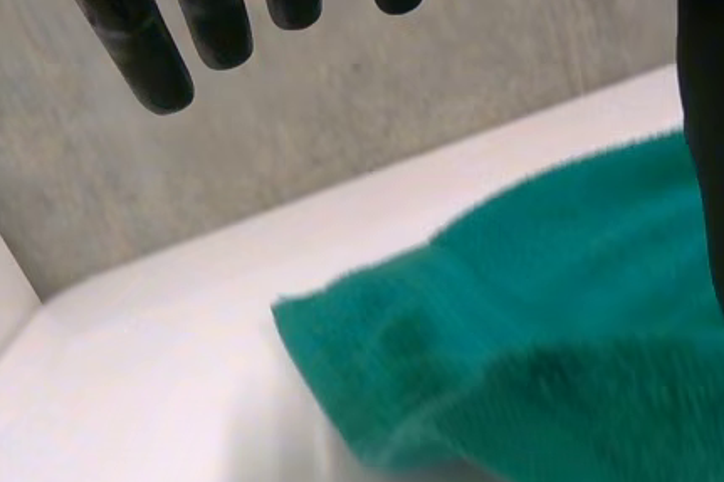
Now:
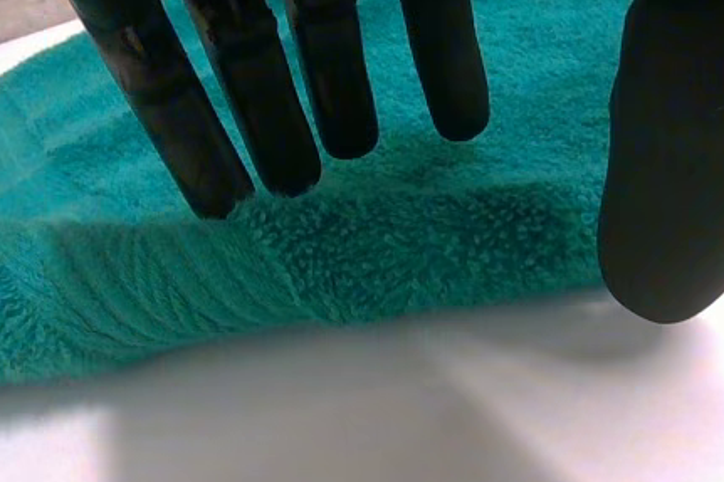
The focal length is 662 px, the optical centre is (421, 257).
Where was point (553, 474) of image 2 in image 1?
out of view
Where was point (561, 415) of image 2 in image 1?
out of view
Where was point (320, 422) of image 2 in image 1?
out of view
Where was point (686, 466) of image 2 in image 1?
out of view
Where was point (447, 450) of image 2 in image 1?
out of view
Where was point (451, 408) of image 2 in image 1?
out of view
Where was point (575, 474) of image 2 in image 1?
out of view
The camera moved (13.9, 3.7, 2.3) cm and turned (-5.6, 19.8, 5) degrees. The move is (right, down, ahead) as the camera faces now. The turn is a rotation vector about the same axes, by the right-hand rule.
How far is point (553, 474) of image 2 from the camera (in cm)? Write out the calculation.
Match in image 1: out of view, so can't triangulate
Estimated depth ≈ 17.8 cm
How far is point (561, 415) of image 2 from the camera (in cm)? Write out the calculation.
Match in image 1: out of view, so can't triangulate
Estimated depth ≈ 18.8 cm
